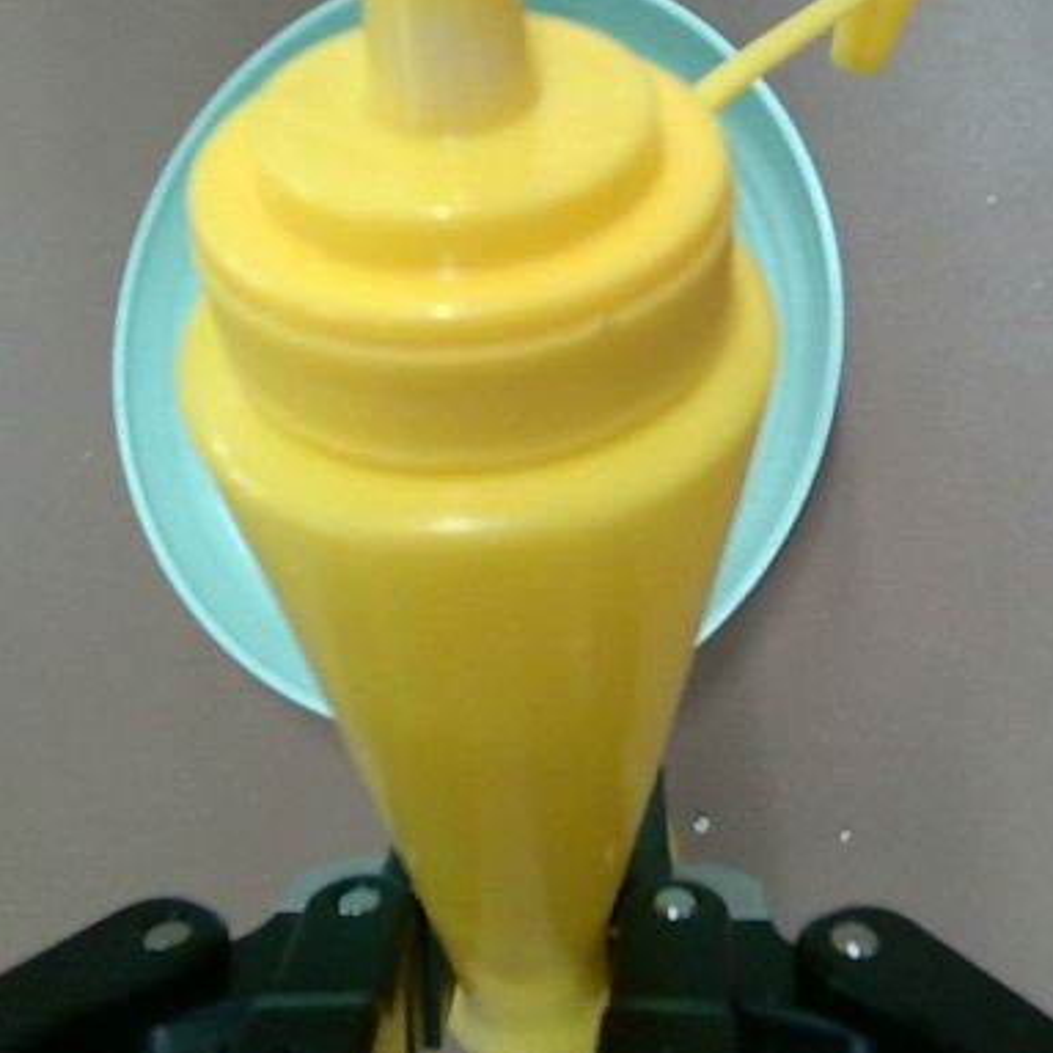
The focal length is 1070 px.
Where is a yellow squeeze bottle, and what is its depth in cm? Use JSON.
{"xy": [477, 358], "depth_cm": 5.5}
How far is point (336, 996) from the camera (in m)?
0.097
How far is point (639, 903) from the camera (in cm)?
11.8
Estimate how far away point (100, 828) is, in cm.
31.3
